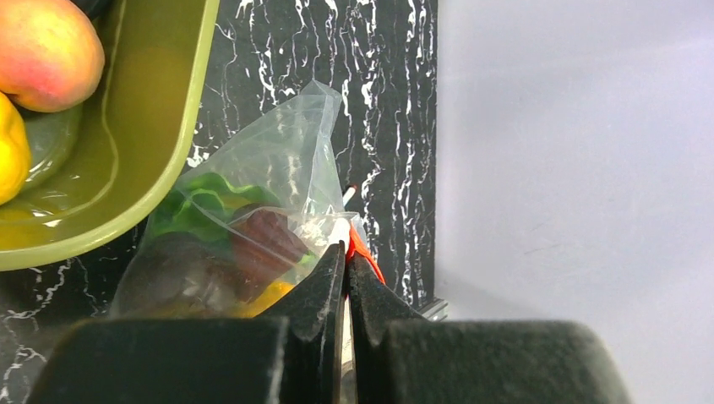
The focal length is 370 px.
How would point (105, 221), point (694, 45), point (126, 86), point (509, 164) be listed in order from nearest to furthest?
1. point (105, 221)
2. point (126, 86)
3. point (694, 45)
4. point (509, 164)

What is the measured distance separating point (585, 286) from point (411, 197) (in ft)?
1.152

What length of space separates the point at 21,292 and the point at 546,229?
744 millimetres

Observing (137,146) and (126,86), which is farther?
(126,86)

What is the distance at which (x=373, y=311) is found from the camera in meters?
0.079

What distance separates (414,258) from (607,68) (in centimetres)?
47.0

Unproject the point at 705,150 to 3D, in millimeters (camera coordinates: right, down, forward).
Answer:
(520, -76, 547)

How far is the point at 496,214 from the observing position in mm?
749

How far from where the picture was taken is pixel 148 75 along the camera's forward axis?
219mm

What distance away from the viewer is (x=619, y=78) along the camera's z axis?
60.4cm

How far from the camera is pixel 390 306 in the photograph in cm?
8.3

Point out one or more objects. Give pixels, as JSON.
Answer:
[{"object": "dark purple ball", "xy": [181, 274]}]

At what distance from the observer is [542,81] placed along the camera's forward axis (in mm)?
674

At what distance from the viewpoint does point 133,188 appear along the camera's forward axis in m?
0.188

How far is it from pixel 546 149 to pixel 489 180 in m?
0.120

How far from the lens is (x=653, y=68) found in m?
0.577

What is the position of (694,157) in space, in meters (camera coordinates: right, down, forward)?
(0.511, -0.067, 0.555)

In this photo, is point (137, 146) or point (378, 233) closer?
point (137, 146)
